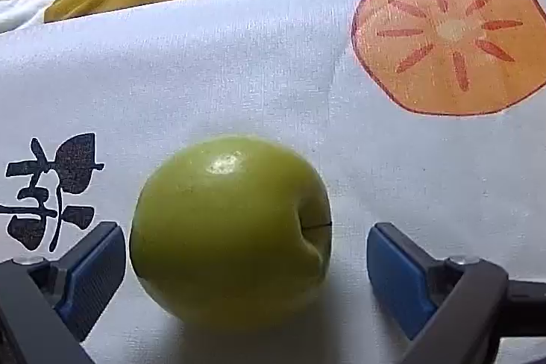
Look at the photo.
> Imagine the robot picked up the white printed cloth at (235, 61) and placed it at the green apple. Would it have moved the object closer to the camera or farther from the camera?
closer
> Which way, up or down in the image, would the green apple have to slide to end up at the white printed cloth at (235, 61)?
up
> Is the green apple too wide for gripper fingers that max out at 0.06 m?
no
